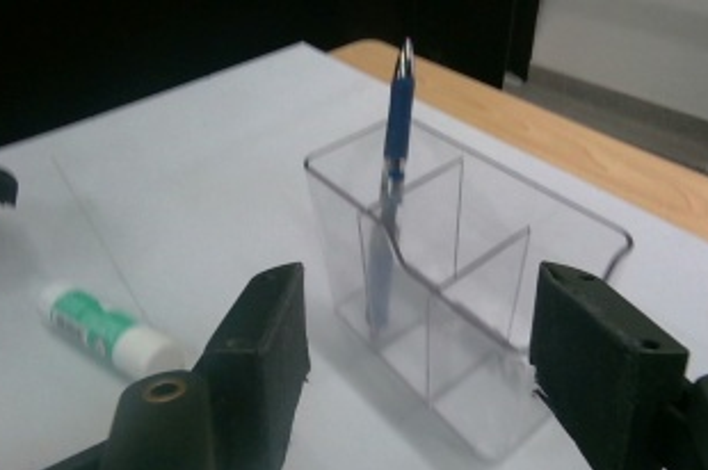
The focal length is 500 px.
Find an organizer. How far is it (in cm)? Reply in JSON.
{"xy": [485, 222], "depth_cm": 23.0}
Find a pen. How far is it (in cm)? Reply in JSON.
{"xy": [403, 85], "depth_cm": 22.8}
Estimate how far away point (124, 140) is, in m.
0.449
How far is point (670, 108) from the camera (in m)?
1.505
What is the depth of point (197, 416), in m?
0.062
